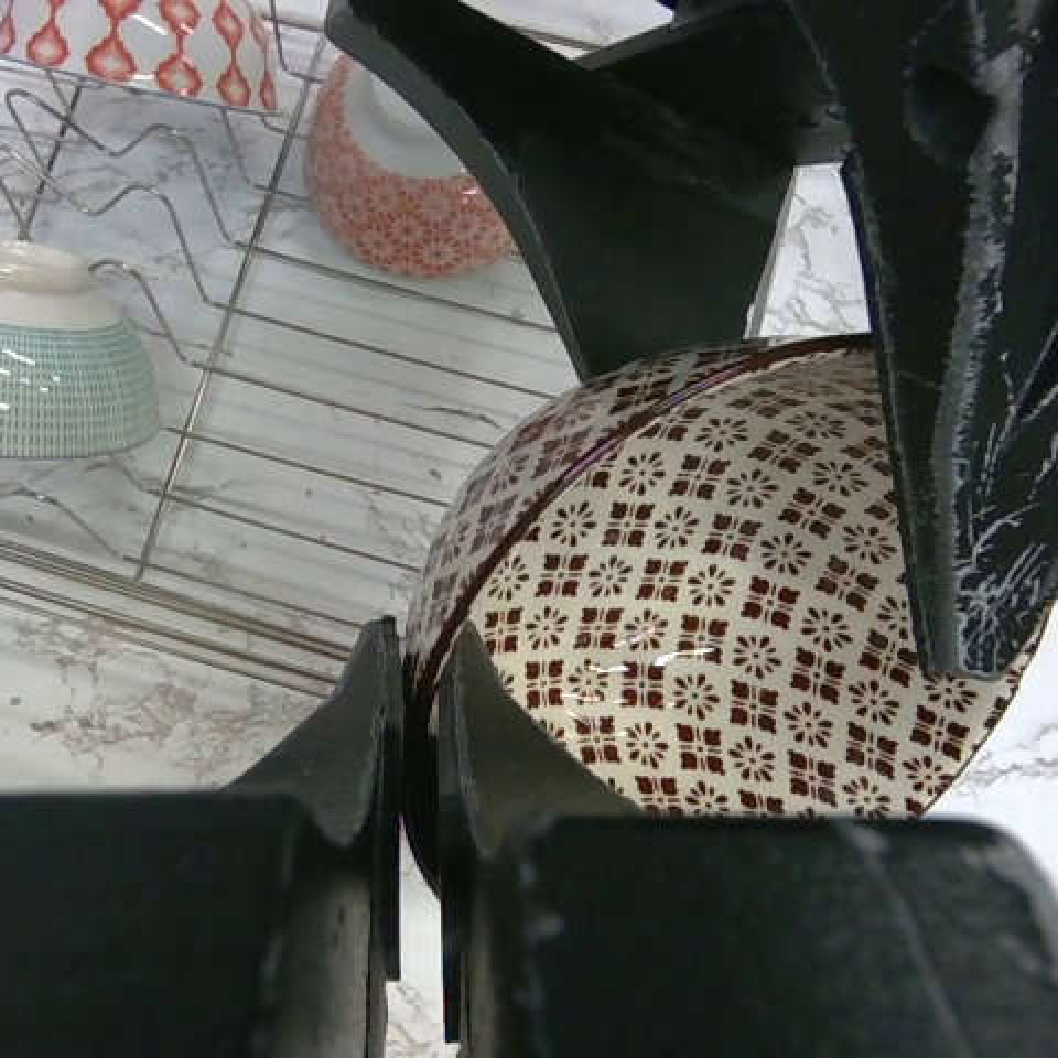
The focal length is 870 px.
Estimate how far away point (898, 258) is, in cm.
9.1
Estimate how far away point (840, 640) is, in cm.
17.6
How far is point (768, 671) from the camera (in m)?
0.184
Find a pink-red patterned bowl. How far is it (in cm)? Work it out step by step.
Pixel: (395, 197)
Edges: (314, 115), (469, 269)
Span in pixels = sqrt((469 - 314)^2 + (269 - 115)^2) = 218 px
Actual span: about 9.0 cm
Distance = focal length * actual span / span in pixels = 870 * 9.0 / 218 = 35.9 cm
